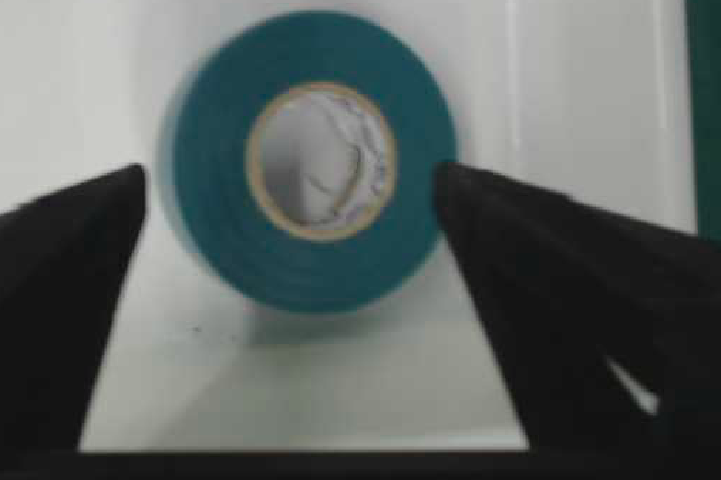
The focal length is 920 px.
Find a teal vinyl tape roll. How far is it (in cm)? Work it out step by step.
Pixel: (337, 266)
Opposite edges: (278, 307), (342, 15)
Size in the image = √((342 − 278)² + (307 − 15)²) = 299 px
Physical size ≈ 7.1 cm
Depth = focal length × physical size ÷ size in the image = 920 × 7.1 ÷ 299 = 21.8 cm
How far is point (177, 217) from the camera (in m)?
0.224
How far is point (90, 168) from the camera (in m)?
0.222
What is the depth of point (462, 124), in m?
0.251
